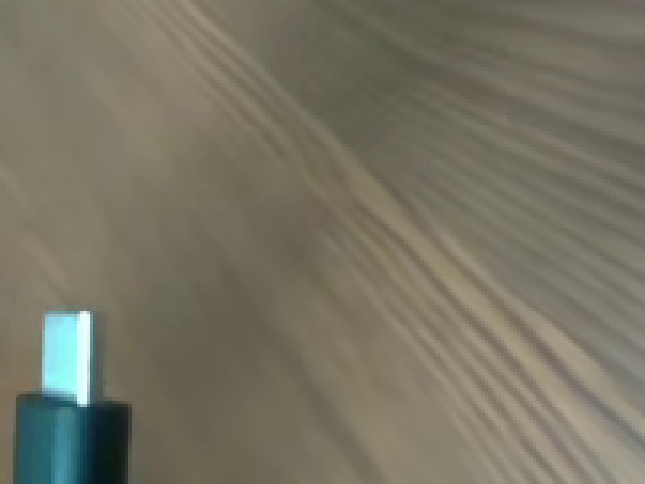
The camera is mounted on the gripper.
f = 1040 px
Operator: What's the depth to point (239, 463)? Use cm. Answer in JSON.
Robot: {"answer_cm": 40.8}
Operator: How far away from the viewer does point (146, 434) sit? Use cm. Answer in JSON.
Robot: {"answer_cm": 46.0}
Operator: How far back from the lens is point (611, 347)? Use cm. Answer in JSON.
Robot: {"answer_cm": 30.9}
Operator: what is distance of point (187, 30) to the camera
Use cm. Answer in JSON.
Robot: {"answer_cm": 53.3}
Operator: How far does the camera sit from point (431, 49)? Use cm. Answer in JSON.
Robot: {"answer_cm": 39.6}
